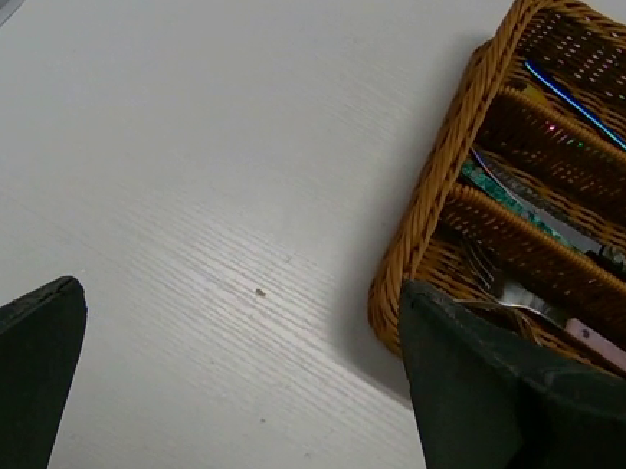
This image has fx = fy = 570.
Query: distance camera the tray at (429, 207)
Answer in m. Return JSON.
Result: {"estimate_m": 0.347}
Query: Check whether the distance from the camera to the spot at (508, 148) is below 0.95 metres. Return JSON.
Result: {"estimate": true}
Query: How much distance separates the camera from the spot at (170, 25) (m)? Return JSON.
Result: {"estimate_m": 0.407}
Query: How much further from the camera does the spot at (433, 69) appear to be than the spot at (343, 328) (m)? Return JSON.
Result: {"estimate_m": 0.076}
Query: is the camera less than 0.7 metres away from the spot at (127, 59)
Return JSON.
Result: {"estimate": true}
Query: please estimate depth for the spot at (353, 36)
Answer in m. Return JSON.
Result: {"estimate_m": 0.443}
Query: How far away from the viewer does the spot at (64, 75) sit (m)? Return JSON.
Result: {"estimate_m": 0.376}
